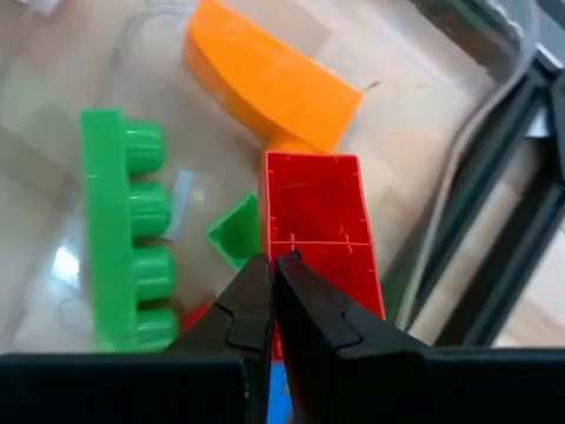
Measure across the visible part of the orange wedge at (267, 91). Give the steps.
True span ~ 9.5 cm
Endpoints: (187, 40), (341, 138)
Span in the image = sqrt((341 - 187)**2 + (138 - 40)**2) = 183 px
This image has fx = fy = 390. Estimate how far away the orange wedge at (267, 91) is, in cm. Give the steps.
Distance from the camera = focal length * true span / span in the image = 390 * 9.5 / 183 = 20.2 cm
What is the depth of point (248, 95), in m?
0.195
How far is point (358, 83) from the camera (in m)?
0.243
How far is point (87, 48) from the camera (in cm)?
21.2
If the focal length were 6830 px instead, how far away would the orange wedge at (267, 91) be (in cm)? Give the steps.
Distance from the camera = focal length * true span / span in the image = 6830 * 9.5 / 183 = 354.6 cm
